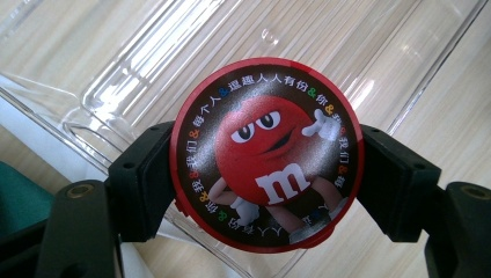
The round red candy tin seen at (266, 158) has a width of 6.5 centimeters.
